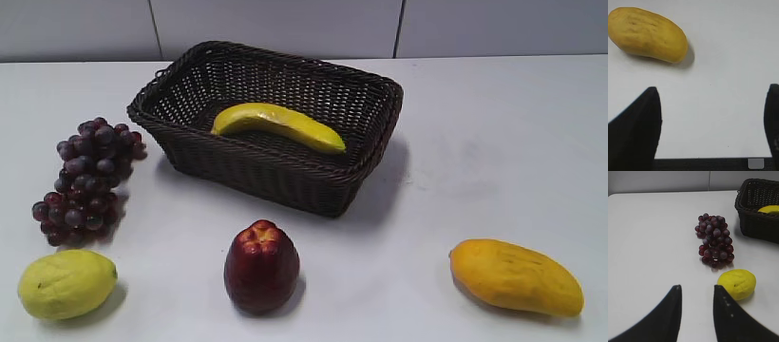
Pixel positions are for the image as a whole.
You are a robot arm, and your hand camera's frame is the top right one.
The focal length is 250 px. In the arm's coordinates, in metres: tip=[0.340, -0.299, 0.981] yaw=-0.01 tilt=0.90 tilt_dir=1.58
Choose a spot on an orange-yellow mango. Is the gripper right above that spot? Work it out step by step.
Orange-yellow mango: pixel (647, 34)
Going straight down, the gripper lands at: (715, 151)
Error right in the image: about -0.082 m
Error up in the image: about 0.130 m
Image right, in the arm's axes = (cos(yaw), sin(yaw)) = (cos(-0.01), sin(-0.01)) = (1.000, -0.010)
Image up, in the arm's axes = (-sin(yaw), cos(yaw)) = (0.010, 1.000)
Move = error right * image right + error up * image up = -0.082 * (1.000, -0.010) + 0.130 * (0.010, 1.000) = (-0.081, 0.131) m
New position = tip + move = (0.340, -0.299) + (-0.081, 0.131) = (0.259, -0.168) m
Distance to move = sqrt((-0.081)^2 + 0.131^2) = 0.154 m
Lined up (within 0.02 m)? 0.154 >= 0.02, so no
